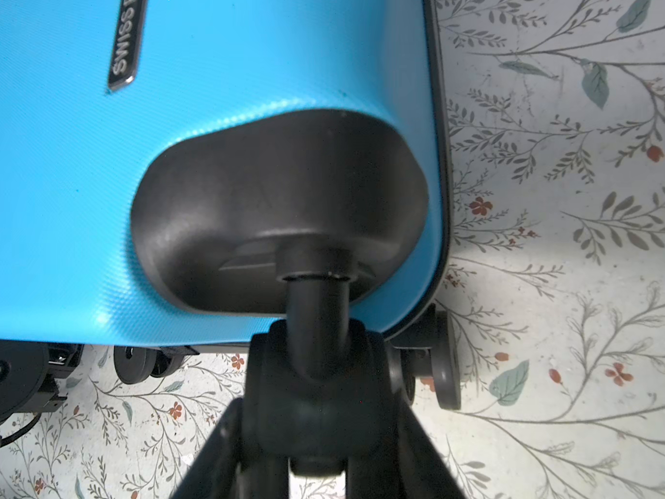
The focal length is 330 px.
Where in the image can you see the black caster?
(318,320)

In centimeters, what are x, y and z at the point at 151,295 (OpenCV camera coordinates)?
(-5.0, 1.2, 8.9)

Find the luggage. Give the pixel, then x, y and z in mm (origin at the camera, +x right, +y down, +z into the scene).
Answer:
[38,175], at (-101, -24, 106)

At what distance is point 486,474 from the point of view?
0.744 feet

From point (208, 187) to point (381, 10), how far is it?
0.199 ft

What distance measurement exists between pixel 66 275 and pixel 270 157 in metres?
0.073

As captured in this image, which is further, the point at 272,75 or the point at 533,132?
the point at 533,132

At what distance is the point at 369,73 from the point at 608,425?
24.8cm

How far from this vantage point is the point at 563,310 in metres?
0.225

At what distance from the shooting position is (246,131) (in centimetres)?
7.0

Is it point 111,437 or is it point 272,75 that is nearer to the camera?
point 272,75

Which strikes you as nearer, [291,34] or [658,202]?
[291,34]

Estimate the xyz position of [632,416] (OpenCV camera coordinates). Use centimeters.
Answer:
(17.7, 9.2, 20.4)

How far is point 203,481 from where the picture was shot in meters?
0.064

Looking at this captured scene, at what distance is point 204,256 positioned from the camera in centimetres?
7.6

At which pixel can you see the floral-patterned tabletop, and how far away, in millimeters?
[626,260], 216 millimeters

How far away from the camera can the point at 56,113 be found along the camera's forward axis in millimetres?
108

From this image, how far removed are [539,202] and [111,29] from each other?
26.5 centimetres

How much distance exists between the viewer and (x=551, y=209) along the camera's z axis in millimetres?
236

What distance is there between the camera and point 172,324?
97 millimetres
